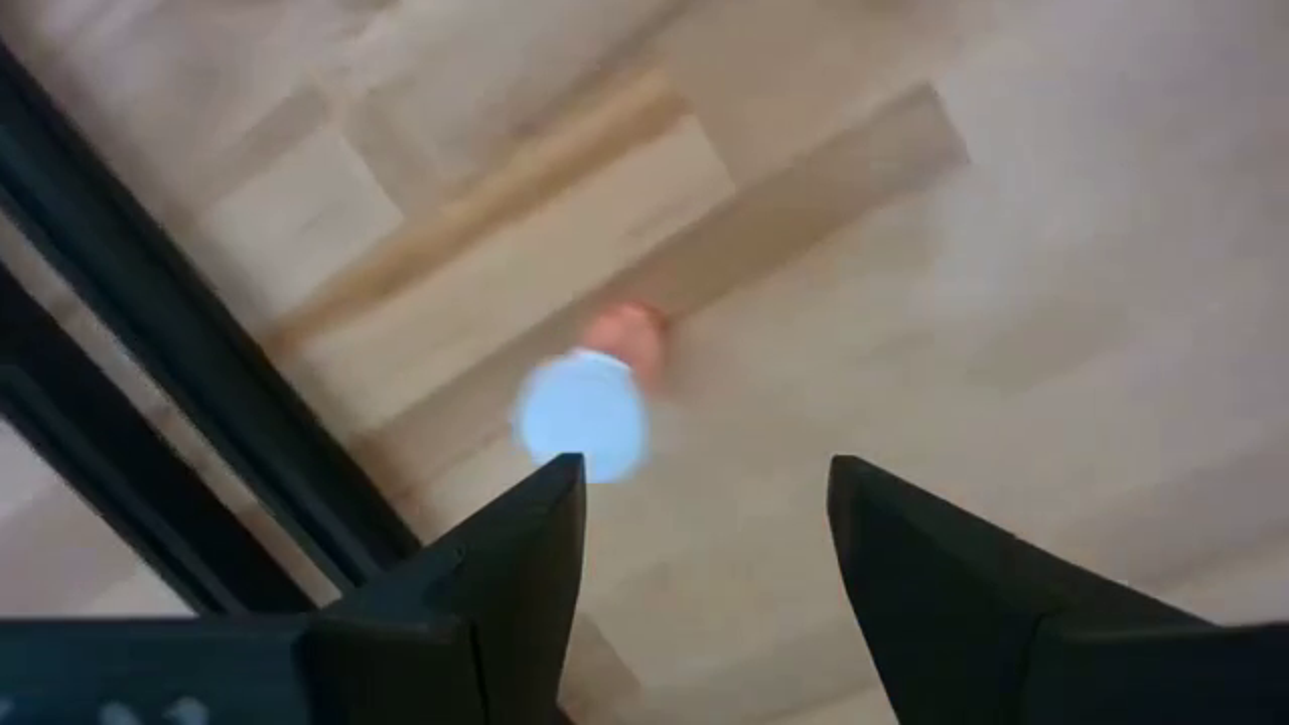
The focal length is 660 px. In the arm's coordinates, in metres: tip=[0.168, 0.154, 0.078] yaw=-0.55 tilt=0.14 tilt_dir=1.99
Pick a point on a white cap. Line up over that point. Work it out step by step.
White cap: pixel (587, 409)
Spot straight below the gripper: (719, 358)
Gap right in the image ~ -0.026 m
Gap up in the image ~ 0.005 m (measured in the arm's xy plane; from this camera angle, the point appears below the landing spot)
Image right, in the arm's axes = (cos(yaw), sin(yaw)) = (cos(-0.55), sin(-0.55)) = (0.853, -0.523)
Image up, in the arm's axes = (-sin(yaw), cos(yaw)) = (0.523, 0.853)
Move = gap right * image right + gap up * image up = -0.026 * (0.853, -0.523) + 0.005 * (0.523, 0.853) = (-0.020, 0.018) m
Target = tip + move = (0.168, 0.154) + (-0.020, 0.018) = (0.148, 0.172) m
Distance to move = sqrt((-0.020)**2 + 0.018**2) = 0.027 m
Lined up already (within 0.02 m)? 0.027 >= 0.02, so no
